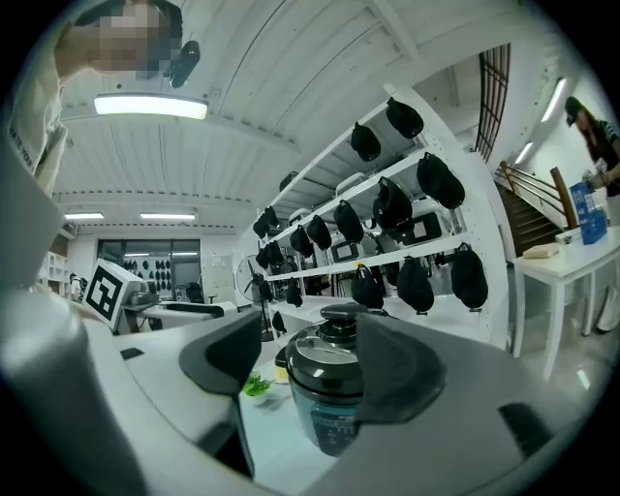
Can you tell if point (272, 119) is more than 0.68 m away from the camera?
Yes
Depth ordering question: point (294, 148) in front of point (254, 137) relative to the camera?
No
How much farther into the scene does point (235, 282) lie than point (303, 236)?
Around 2.77 m, I think.
Find the depth of point (205, 130).
1.35 m, roughly.
Q: distance between point (235, 282) and point (294, 148)?
It's about 3.70 m.
Q: distance between point (205, 130) and point (303, 236)?
Looks like 1.89 m.
Estimate depth: point (247, 129).
I'd say 1.47 m.
